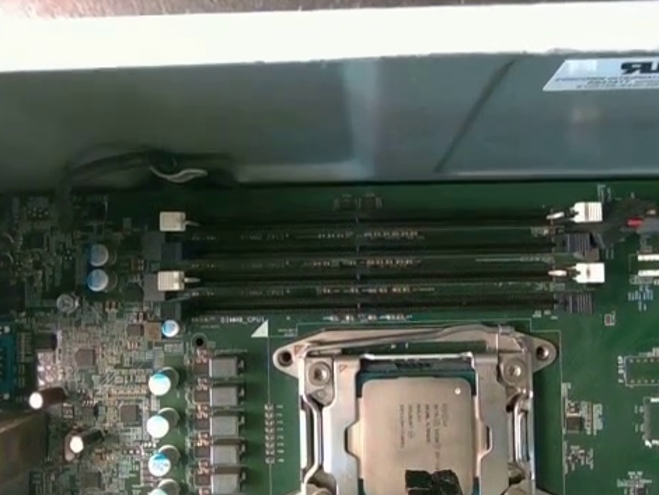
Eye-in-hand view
Which one is more distant from the lens: the point at 125,147 or the point at 258,204?
The point at 258,204 is more distant.

depth of the point at 20,175
Looks like 0.185 m.

If you stretched a string from the point at 595,460 straight to the point at 20,175, how long would it be?
It comes to 0.220 m.

distance the point at 345,166 and the point at 258,204
approx 0.038 m

Tell me the distance between the point at 352,408 and the point at 105,229.
They're about 0.112 m apart.

